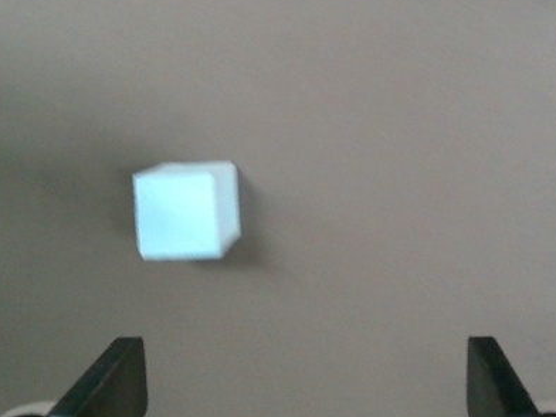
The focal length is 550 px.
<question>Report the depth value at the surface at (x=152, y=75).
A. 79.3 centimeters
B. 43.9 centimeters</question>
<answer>B. 43.9 centimeters</answer>
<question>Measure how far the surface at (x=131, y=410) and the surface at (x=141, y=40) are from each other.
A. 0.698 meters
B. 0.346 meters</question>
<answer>B. 0.346 meters</answer>
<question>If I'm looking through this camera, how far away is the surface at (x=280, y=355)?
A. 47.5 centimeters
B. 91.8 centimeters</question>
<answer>A. 47.5 centimeters</answer>
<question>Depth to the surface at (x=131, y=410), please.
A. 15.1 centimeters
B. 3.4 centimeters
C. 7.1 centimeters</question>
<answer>A. 15.1 centimeters</answer>
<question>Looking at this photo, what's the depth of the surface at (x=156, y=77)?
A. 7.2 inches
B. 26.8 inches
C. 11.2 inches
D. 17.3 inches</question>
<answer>D. 17.3 inches</answer>
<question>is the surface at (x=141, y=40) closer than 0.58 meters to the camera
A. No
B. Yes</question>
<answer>B. Yes</answer>
